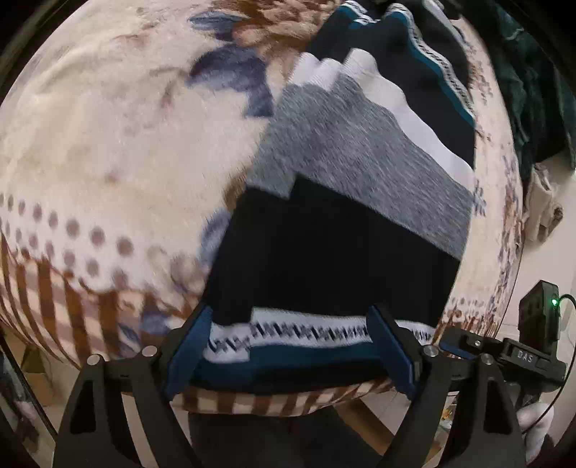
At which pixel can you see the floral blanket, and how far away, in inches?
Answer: (x=119, y=151), 4 inches
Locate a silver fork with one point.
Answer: No silver fork in this image
